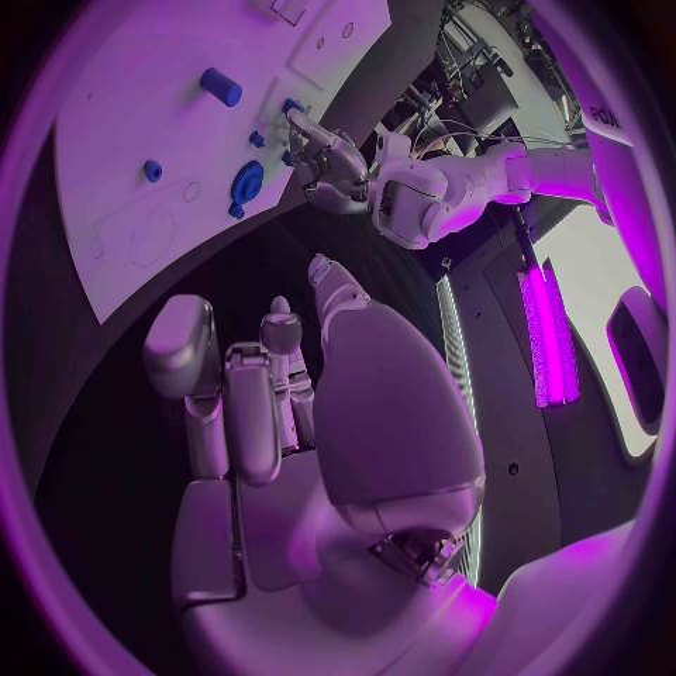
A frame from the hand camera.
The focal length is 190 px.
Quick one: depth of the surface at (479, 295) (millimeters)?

1853 mm

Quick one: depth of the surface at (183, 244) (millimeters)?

205 mm

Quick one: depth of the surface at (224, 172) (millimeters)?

189 mm

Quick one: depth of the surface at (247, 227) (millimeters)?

362 mm

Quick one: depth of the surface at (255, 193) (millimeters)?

256 mm

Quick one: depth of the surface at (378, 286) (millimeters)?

1385 mm

